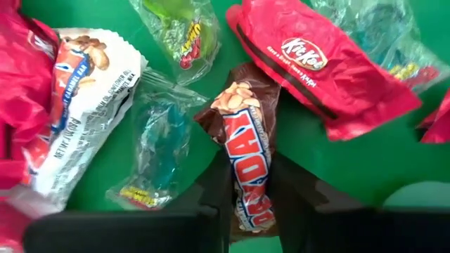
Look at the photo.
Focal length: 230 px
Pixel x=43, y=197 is 18 mm above the tabletop.
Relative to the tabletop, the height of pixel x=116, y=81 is 22 mm.
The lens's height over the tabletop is 115 mm.
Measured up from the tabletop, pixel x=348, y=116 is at 17 mm.
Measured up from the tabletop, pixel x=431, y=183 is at 0 mm.
